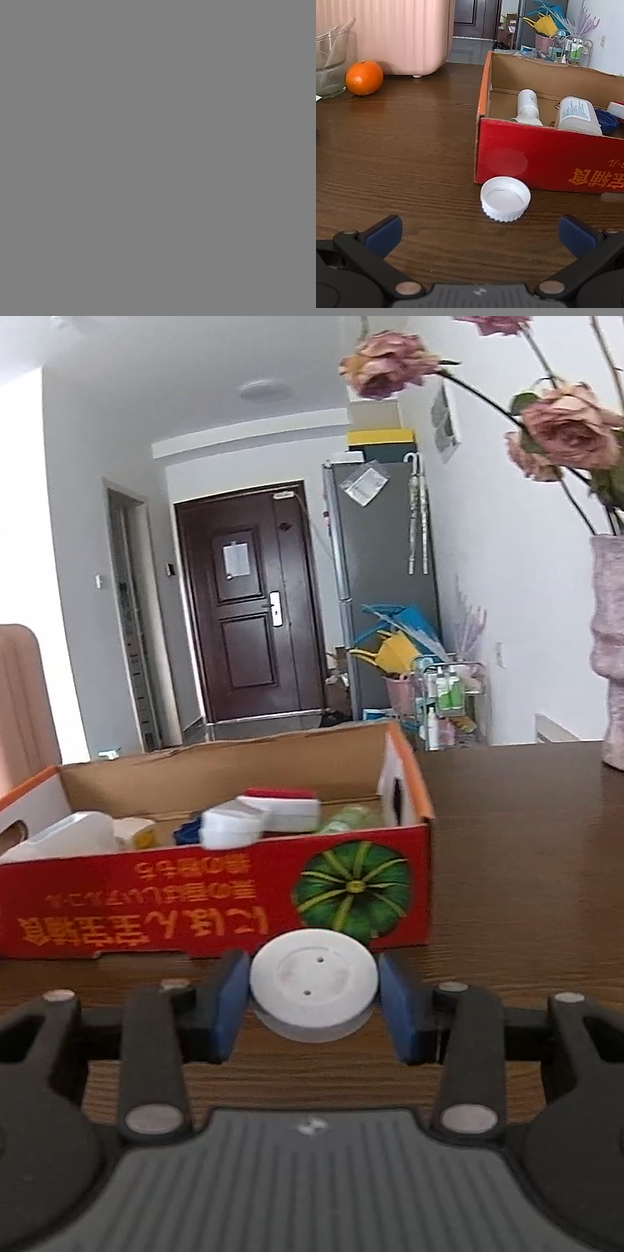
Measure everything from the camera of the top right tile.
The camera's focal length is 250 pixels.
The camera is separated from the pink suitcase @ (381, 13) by 33.9 centimeters.
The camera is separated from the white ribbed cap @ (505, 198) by 20.1 centimeters.
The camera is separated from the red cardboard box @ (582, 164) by 20.2 centimeters.
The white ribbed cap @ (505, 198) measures 4.1 centimeters across.
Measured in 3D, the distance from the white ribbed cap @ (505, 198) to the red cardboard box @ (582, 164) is 7.3 centimeters.
